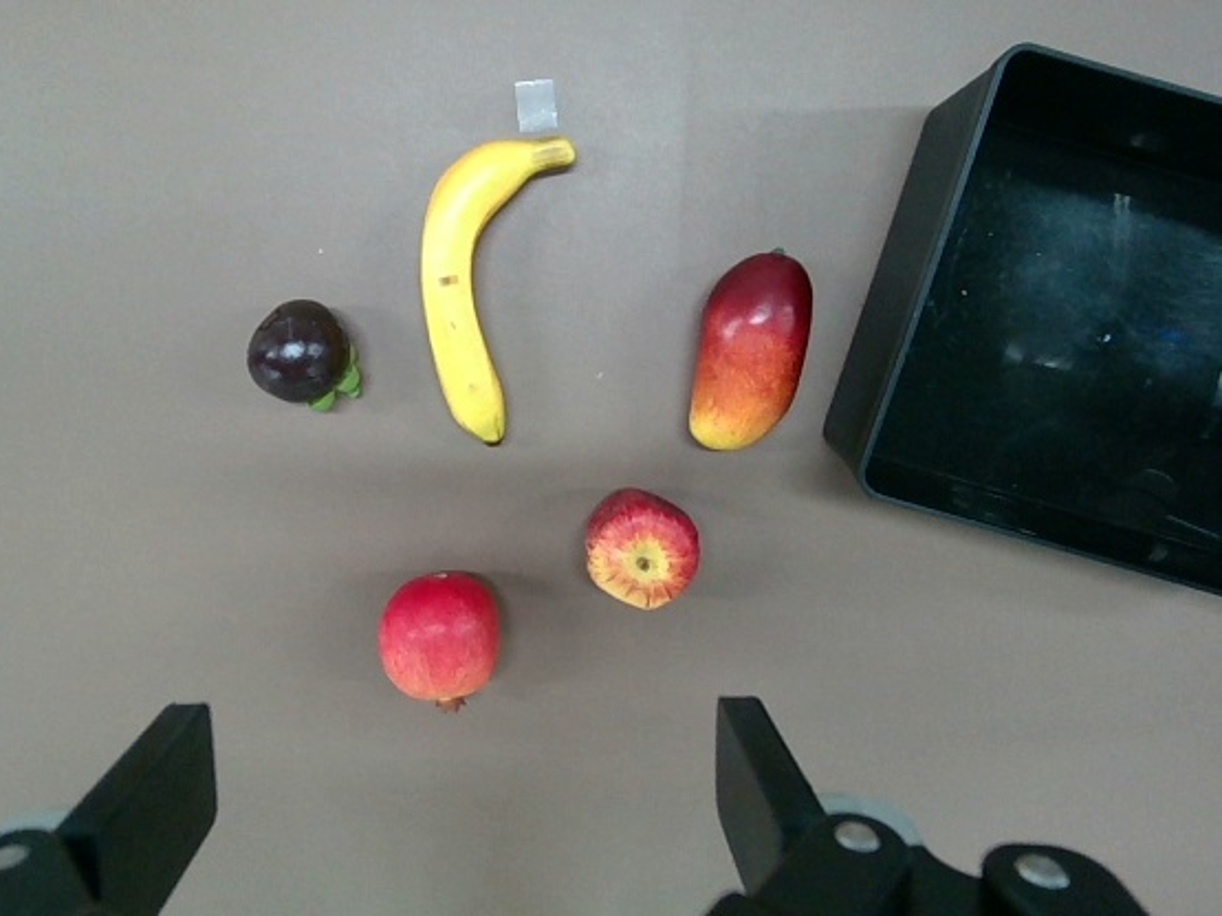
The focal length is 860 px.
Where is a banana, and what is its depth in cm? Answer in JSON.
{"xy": [459, 287], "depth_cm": 50.2}
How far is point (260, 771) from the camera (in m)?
0.598
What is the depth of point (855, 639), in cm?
56.4
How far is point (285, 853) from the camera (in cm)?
60.7
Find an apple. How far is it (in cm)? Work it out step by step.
Location: (646, 549)
Edge pixels: (587, 522), (694, 576)
Span in pixels = √((694 - 587)² + (576 - 522)²) = 120 px
Real span ≈ 7.0 cm
Depth = focal length · real span / span in pixels = 860 · 7.0 / 120 = 50.2 cm
